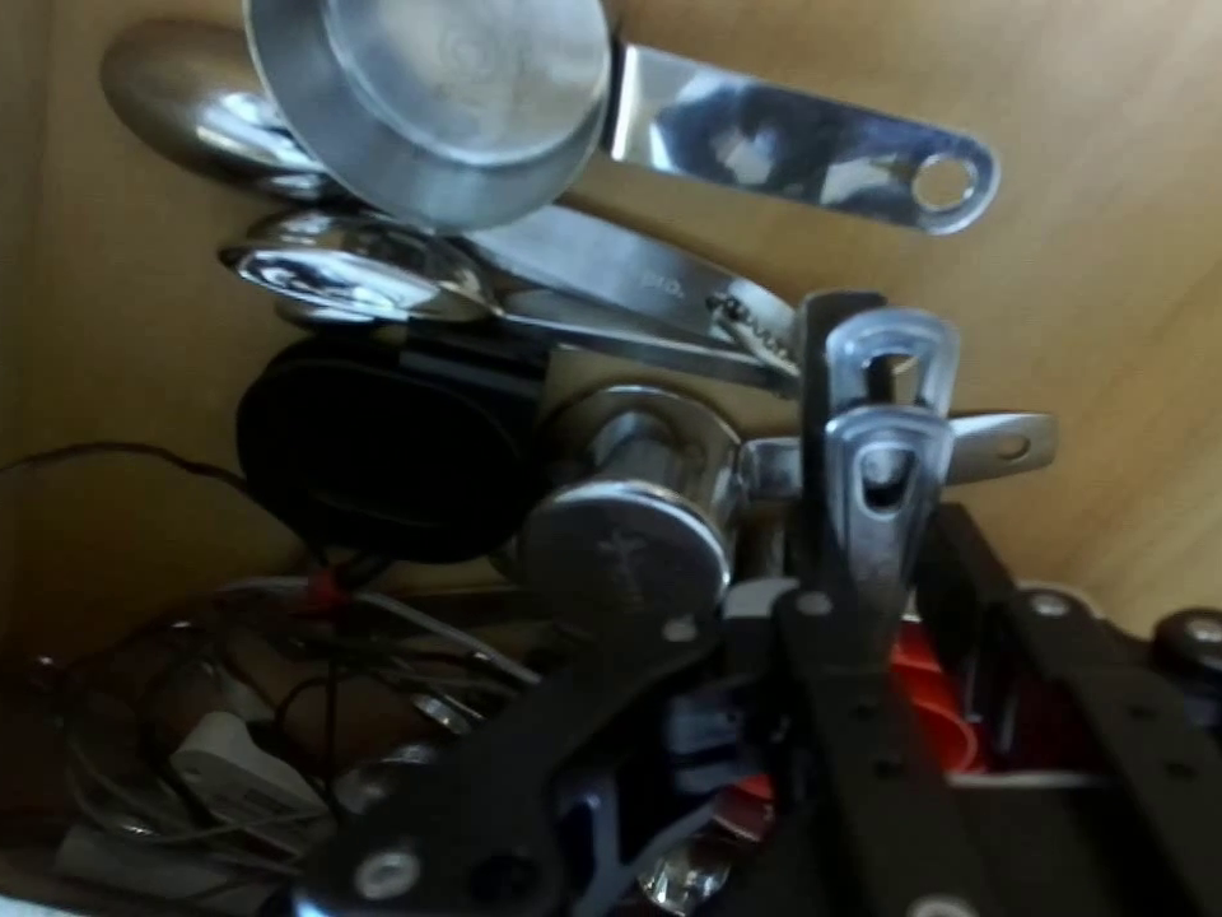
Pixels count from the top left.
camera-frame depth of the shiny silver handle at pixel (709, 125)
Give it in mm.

~146 millimeters

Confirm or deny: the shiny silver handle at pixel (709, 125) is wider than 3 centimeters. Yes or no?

No

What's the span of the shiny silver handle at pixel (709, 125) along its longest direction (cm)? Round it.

~6 centimeters

